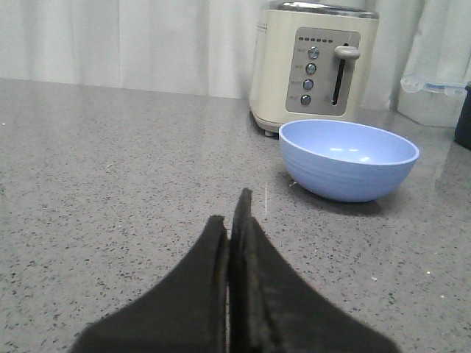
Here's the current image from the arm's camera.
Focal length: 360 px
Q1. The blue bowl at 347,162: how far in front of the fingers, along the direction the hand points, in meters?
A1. 0.185m

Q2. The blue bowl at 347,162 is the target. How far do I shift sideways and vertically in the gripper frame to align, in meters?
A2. 0.096m to the right / 0.035m down

